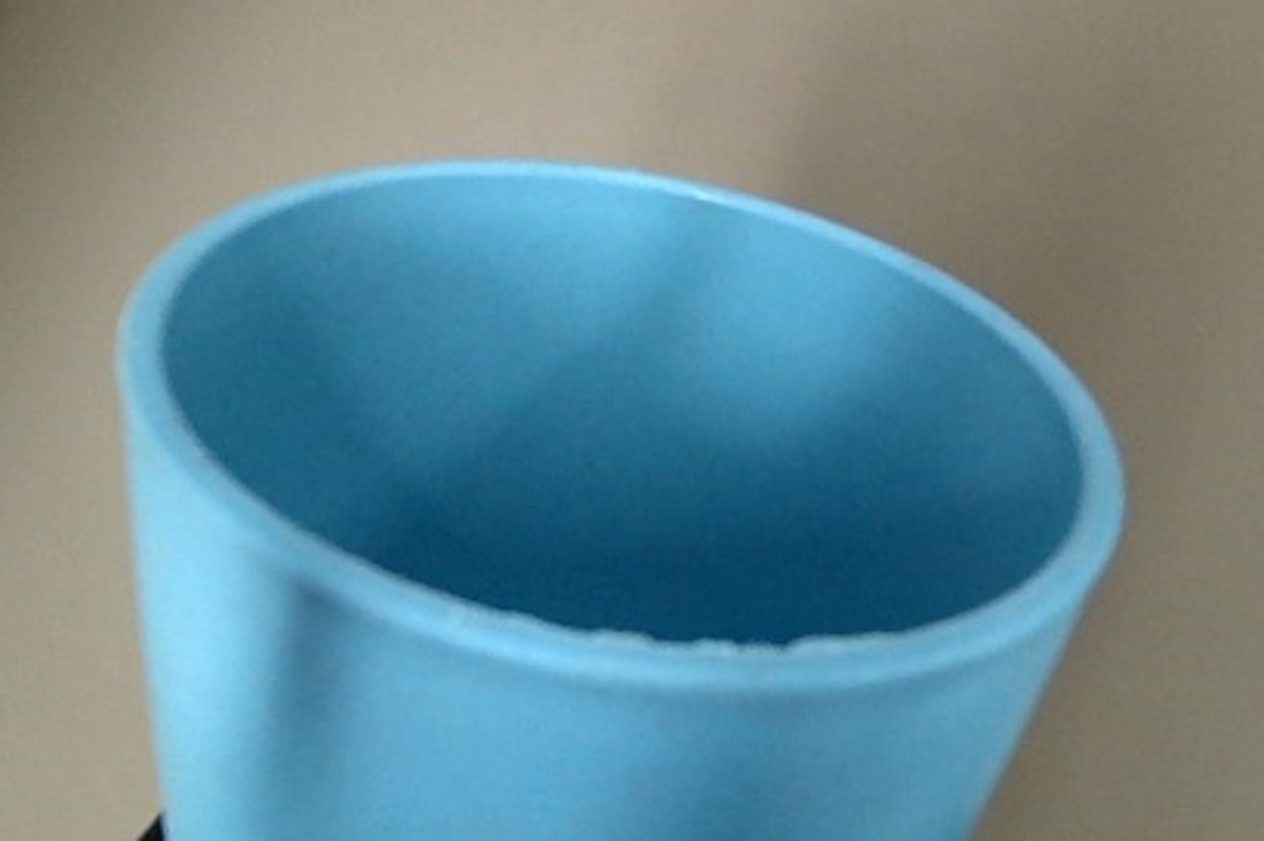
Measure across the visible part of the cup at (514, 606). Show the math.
Real size ≈ 9.7 cm
Endpoints: (140, 606), (1077, 606)
Size in pixels = 1077 − 140 = 937 px
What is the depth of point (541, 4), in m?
0.46
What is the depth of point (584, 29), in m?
0.46
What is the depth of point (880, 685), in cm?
10.8
